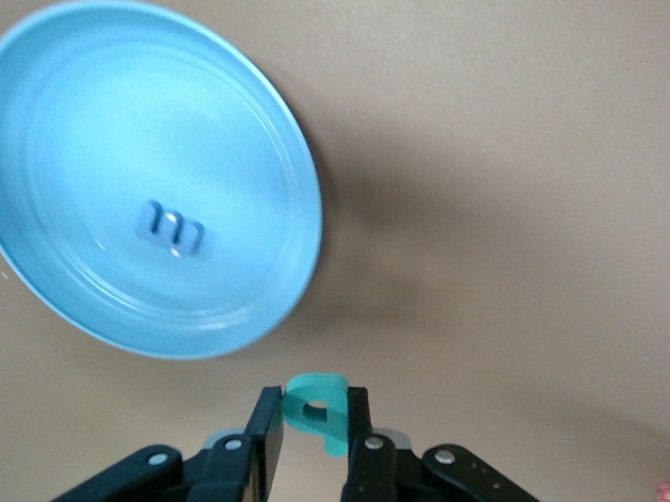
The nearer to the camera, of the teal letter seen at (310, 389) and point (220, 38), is the teal letter seen at (310, 389).
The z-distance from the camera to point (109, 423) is 325mm.
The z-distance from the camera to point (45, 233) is 252mm.
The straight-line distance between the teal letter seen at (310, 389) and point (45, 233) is 206mm.
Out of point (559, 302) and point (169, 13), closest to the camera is point (169, 13).
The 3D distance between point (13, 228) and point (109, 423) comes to 171mm.
